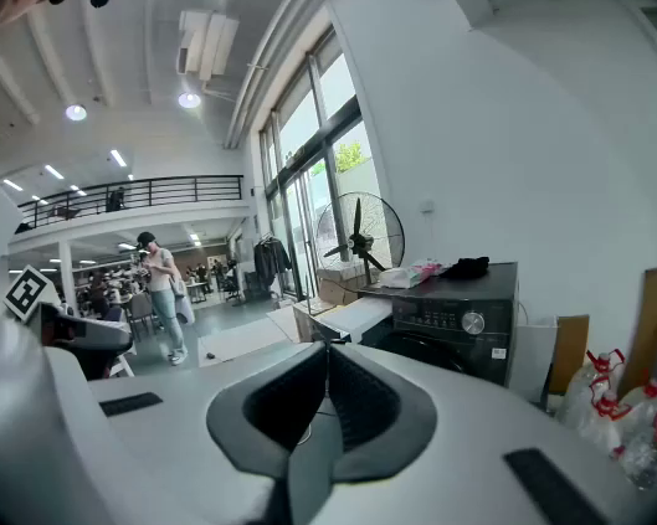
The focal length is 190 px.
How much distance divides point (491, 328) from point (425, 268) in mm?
385

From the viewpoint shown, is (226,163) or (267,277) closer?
(267,277)

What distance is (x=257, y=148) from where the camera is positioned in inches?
179.48

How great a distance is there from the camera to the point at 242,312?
3726 mm

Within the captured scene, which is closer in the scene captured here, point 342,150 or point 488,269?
point 488,269

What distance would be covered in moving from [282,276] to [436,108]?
423.7 cm

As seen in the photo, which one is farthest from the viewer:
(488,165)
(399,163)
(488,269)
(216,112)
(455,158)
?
(216,112)

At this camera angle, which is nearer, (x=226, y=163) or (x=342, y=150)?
(x=342, y=150)

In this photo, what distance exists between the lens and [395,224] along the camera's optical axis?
1224 millimetres

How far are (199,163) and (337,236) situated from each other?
467.1cm

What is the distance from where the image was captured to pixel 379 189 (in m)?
1.52

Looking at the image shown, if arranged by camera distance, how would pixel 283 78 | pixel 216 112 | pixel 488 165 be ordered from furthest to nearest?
pixel 216 112 → pixel 283 78 → pixel 488 165

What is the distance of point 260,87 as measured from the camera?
10.879ft

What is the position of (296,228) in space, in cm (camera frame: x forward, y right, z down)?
(369.1, -65.1, -66.8)

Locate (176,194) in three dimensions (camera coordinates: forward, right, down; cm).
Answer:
(394.4, -398.4, -172.4)

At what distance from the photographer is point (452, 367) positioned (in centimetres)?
48.5

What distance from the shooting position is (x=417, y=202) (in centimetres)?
129.4

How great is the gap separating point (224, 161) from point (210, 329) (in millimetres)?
4601

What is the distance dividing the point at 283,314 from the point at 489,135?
11.008 ft

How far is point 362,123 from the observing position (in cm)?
196.5

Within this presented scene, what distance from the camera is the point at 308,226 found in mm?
3230

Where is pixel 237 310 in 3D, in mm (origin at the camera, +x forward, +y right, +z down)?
(3906, -2002, 1094)

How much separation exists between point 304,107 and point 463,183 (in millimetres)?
3325
